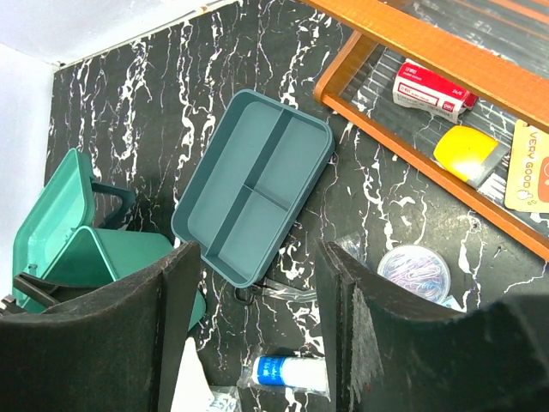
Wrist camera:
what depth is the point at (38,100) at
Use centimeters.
71.1
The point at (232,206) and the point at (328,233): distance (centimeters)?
12.4
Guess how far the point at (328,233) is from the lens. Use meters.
0.384
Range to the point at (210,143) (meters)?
0.447
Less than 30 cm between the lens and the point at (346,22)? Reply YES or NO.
YES
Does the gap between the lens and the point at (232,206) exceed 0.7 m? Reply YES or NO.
NO
